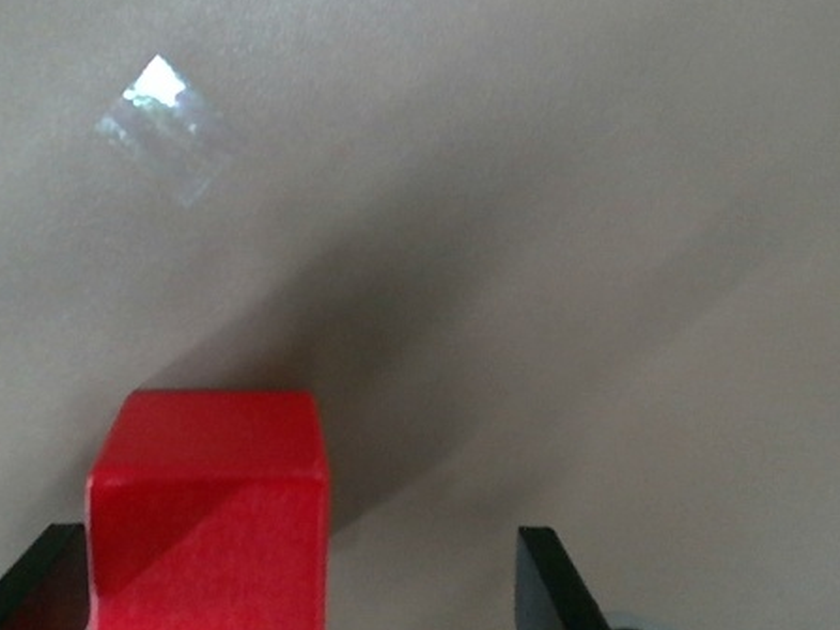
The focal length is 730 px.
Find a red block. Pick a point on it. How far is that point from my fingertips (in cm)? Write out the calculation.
Where the fingertips would meet: pixel (304, 543), depth ~ 16.4 cm
Red block: pixel (207, 480), depth ~ 14.6 cm
Forward = object depth - fingertip depth = 14.6 - 16.4 = -1.8 cm
Right of the fingertips ~ -1.8 cm
Down from the fingertips ~ -2.0 cm
Straight-line distance = sqrt(forward**2 + right**2 + down**2) = sqrt((-1.8)**2 + (-1.8)**2 + (-2.0)**2) = 3.2 cm
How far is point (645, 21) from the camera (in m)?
0.193
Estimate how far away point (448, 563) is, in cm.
21.2
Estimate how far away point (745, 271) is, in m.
0.208
